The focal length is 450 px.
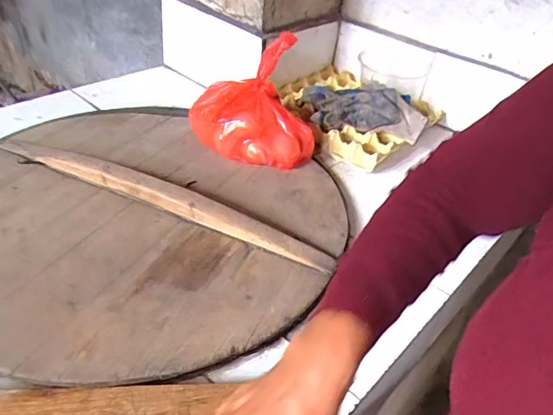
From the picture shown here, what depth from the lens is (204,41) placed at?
3.447 feet

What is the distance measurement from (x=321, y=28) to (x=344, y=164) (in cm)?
35.8

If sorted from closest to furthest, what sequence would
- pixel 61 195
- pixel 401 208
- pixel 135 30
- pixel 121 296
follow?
pixel 401 208 < pixel 121 296 < pixel 61 195 < pixel 135 30

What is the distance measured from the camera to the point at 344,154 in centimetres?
81.4

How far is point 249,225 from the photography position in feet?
1.951

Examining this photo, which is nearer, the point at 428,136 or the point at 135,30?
the point at 428,136

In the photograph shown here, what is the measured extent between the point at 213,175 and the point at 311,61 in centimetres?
47.5

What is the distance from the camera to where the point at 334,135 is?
31.95 inches

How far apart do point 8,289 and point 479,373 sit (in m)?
0.497

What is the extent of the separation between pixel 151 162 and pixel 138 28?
2.898ft

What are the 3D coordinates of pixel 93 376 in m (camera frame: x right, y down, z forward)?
(-0.175, 0.162, 0.427)

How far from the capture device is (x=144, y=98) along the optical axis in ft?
3.311

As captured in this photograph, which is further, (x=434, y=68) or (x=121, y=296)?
(x=434, y=68)

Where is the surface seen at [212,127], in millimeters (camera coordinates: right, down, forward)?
(-103, -129, 745)

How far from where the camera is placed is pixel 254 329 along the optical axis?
0.487 metres

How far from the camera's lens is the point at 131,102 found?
3.269 feet

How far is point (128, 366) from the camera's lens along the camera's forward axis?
1.435 ft

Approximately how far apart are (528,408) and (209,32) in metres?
0.983

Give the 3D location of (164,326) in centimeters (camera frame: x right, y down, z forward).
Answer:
(-12.0, 12.8, 47.8)

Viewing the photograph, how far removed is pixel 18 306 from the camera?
49.1 centimetres

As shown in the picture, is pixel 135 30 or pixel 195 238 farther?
pixel 135 30

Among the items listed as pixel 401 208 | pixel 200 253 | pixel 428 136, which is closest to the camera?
pixel 401 208

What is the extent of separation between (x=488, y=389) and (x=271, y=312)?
1.040 ft
